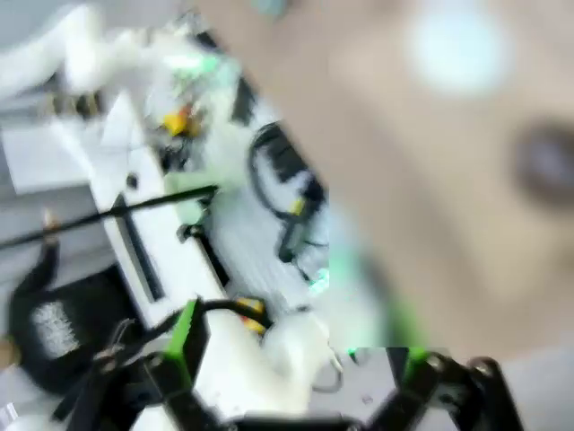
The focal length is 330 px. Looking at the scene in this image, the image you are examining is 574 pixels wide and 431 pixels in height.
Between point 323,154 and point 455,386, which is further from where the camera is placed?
point 323,154

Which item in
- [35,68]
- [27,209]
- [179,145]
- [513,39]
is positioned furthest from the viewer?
[27,209]

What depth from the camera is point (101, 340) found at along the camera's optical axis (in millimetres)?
1147

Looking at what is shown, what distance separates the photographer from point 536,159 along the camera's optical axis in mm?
328

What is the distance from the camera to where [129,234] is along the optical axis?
120.0 centimetres

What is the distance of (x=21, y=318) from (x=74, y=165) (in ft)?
2.442

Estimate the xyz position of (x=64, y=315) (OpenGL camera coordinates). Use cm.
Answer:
(-94.5, -38.4, -109.0)

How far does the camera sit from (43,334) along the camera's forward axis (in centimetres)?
99.5

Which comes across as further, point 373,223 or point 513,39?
point 373,223

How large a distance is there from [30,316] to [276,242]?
3.620ft

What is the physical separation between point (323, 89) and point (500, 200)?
0.321 metres

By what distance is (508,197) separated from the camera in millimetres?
362

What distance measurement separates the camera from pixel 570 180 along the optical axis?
303mm

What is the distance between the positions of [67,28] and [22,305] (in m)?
1.115

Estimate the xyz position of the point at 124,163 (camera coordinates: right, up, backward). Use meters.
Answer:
(-0.631, 0.225, -1.111)

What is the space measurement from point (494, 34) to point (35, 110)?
3.688m

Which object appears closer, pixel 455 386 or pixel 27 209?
pixel 455 386

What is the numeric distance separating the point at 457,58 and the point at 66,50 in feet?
2.584

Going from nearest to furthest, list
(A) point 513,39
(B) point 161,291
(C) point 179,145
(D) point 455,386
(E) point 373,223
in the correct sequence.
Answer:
(D) point 455,386 < (A) point 513,39 < (E) point 373,223 < (C) point 179,145 < (B) point 161,291

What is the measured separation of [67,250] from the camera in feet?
9.022

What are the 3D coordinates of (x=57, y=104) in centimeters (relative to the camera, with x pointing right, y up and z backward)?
(-235.6, 120.0, -254.4)

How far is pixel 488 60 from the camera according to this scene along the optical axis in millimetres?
334

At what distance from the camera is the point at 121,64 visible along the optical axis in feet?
2.158
